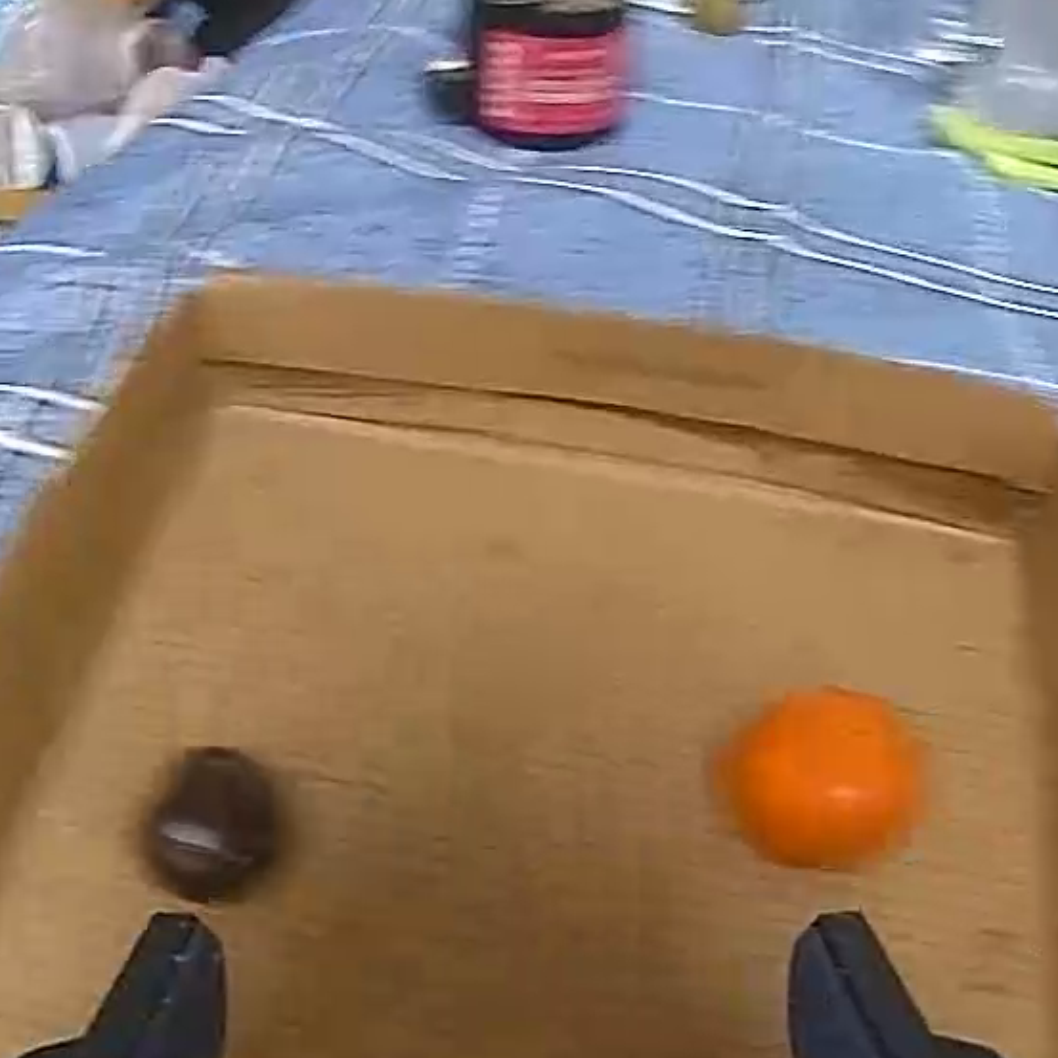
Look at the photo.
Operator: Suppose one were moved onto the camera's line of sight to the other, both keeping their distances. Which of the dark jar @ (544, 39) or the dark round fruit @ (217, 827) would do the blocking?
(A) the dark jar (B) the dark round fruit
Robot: (B) the dark round fruit
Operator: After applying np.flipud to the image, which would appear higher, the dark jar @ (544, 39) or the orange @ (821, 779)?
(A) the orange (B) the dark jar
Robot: (A) the orange
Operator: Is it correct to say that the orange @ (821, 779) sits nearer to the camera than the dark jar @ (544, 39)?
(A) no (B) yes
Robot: (B) yes
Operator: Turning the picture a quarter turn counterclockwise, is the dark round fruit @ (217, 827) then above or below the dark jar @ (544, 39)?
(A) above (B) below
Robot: (B) below
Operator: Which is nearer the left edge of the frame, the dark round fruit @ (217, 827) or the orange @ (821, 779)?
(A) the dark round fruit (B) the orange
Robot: (A) the dark round fruit
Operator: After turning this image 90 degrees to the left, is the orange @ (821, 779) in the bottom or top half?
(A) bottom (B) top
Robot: (B) top
